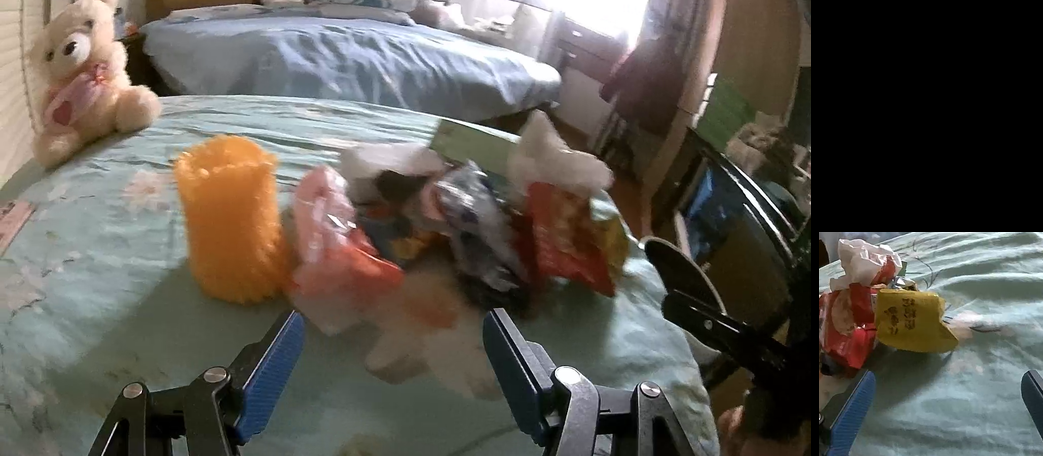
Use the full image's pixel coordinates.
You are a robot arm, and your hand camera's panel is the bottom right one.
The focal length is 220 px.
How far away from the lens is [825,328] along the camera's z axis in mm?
195

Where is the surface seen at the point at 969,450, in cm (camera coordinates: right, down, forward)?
(2.3, 6.8, 12.8)

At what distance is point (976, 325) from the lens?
0.19 meters

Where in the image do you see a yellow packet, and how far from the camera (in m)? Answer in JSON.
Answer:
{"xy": [911, 321], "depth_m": 0.166}

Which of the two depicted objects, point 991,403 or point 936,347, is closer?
point 991,403

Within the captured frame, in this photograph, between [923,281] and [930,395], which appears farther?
[923,281]

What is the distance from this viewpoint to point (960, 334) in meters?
0.19

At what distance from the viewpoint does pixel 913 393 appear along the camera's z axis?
0.569ft

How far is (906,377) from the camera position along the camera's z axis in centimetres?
18.7

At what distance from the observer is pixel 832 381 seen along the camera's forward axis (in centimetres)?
22.2

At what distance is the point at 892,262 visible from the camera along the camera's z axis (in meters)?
0.20

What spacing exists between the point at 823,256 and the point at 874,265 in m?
2.26

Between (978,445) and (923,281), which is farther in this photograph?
(923,281)

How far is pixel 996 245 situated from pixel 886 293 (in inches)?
6.84

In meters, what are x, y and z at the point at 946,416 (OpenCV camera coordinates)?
(0.010, 0.051, 0.149)

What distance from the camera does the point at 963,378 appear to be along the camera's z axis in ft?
0.54

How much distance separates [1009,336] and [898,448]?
119mm

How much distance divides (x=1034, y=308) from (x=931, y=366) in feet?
0.33
